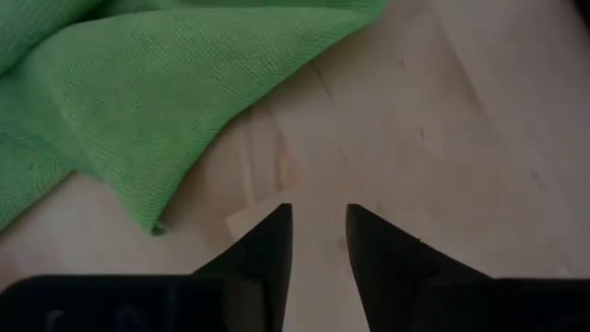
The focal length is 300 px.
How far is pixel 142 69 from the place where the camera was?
14.0cm

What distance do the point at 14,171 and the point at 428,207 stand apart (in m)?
0.21

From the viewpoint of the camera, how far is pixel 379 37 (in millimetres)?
144

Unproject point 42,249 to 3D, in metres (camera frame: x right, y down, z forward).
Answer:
(-0.139, 0.044, 0.161)

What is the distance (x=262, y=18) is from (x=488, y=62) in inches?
4.23

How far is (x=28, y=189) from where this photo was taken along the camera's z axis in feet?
0.51

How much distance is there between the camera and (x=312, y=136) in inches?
5.79

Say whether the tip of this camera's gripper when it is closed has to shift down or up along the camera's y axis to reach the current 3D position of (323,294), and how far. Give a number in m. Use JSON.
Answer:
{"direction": "down", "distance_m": 0.043}

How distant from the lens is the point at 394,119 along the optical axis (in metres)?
0.14

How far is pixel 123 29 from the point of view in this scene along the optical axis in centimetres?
13.9

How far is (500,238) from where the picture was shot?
5.50 inches

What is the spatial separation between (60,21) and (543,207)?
0.822 feet

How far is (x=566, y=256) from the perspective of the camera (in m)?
0.14

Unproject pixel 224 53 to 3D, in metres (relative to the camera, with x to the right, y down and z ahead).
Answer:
(-0.033, -0.052, 0.135)

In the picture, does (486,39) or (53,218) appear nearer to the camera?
(486,39)

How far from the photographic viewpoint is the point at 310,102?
0.15 metres

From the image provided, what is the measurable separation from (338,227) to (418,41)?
9.7cm

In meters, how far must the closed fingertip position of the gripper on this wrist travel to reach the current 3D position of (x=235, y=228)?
0.06

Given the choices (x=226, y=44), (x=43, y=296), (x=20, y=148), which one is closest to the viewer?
(x=43, y=296)

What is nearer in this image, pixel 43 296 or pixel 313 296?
pixel 43 296

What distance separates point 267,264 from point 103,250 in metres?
0.14

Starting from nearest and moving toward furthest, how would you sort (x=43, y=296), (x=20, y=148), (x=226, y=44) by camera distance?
(x=43, y=296)
(x=226, y=44)
(x=20, y=148)

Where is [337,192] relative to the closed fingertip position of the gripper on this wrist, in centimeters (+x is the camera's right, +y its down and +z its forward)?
(1.0, -0.7, 3.7)

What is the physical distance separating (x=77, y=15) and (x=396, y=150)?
0.17 m

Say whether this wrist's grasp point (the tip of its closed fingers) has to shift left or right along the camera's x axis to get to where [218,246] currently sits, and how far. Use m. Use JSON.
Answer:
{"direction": "left", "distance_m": 0.051}

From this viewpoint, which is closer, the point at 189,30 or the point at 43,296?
the point at 43,296

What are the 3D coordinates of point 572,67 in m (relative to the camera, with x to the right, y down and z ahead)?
(0.127, -0.047, 0.136)
